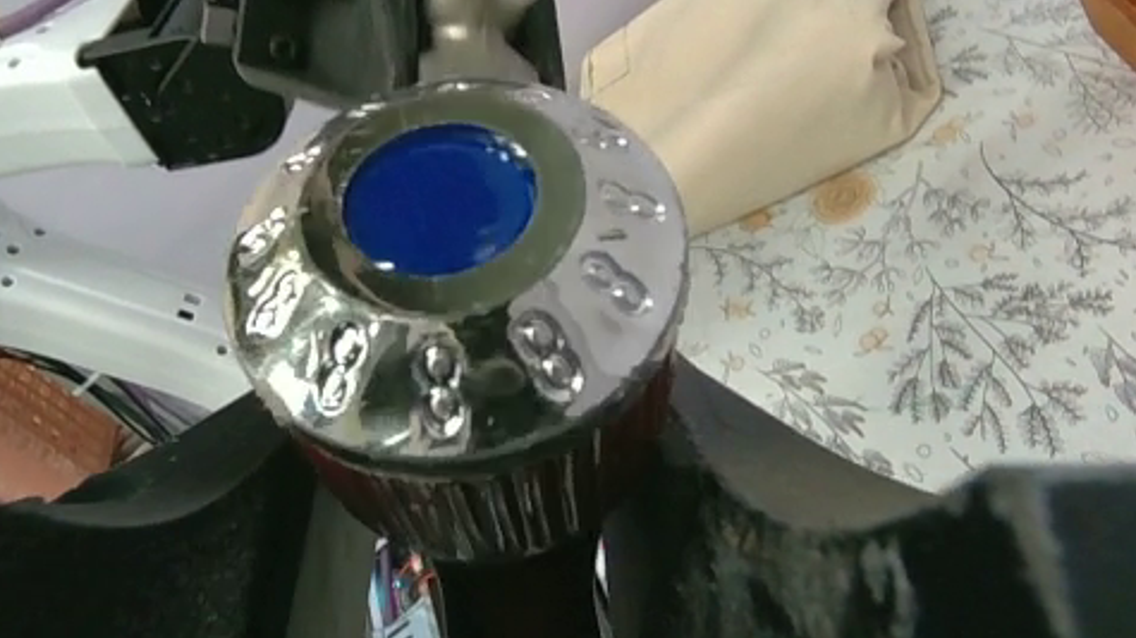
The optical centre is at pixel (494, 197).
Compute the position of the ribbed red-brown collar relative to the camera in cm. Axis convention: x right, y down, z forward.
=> (0.1, 2.7, 8.2)
